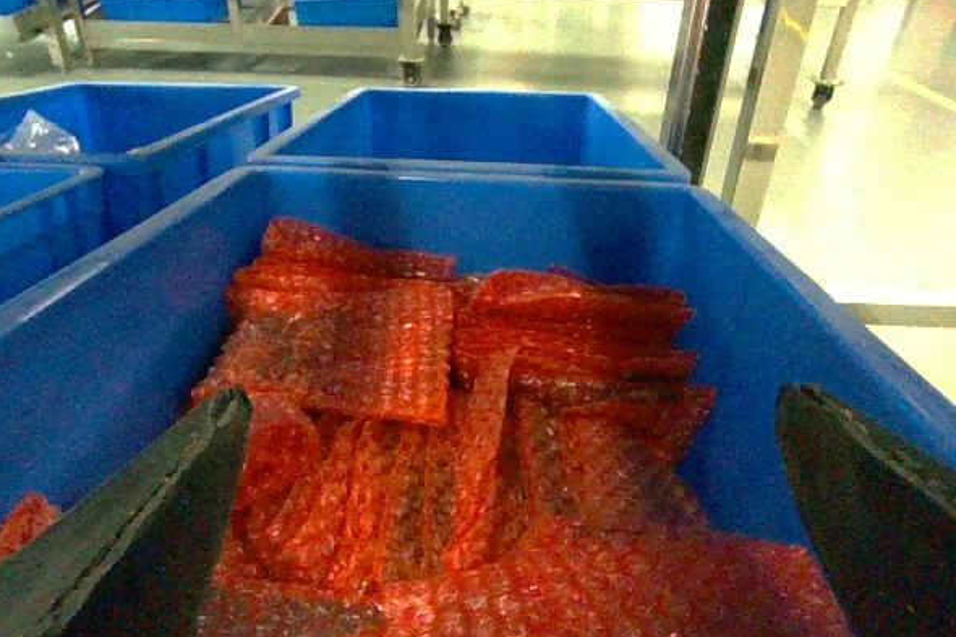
Compared with the fingertips, the large blue bin @ (57, 386) sits off to the side by 0.174 metres to the left.
The approach-axis offset between the TCP and the large blue bin @ (57, 386) is 0.131 metres.
